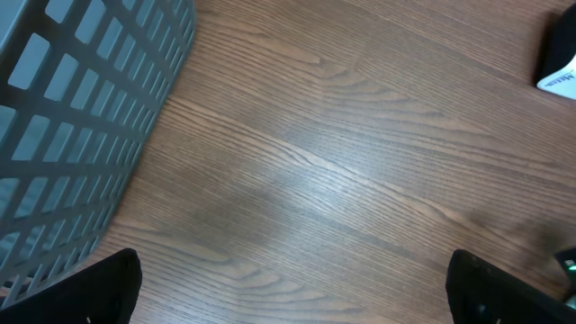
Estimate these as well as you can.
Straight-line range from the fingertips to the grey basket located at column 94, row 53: 7.0 in.
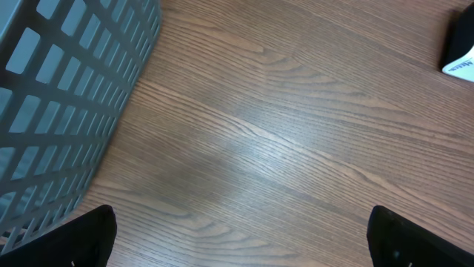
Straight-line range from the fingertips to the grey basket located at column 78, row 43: 7.0 in.
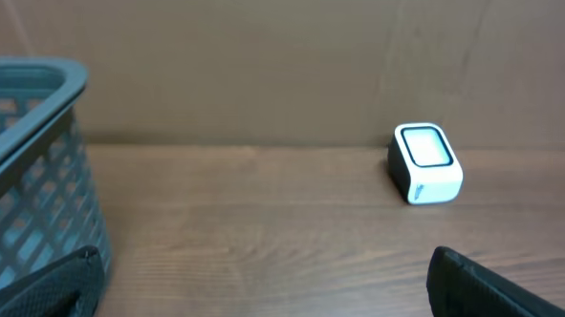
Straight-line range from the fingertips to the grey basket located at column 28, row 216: 9.3 in.
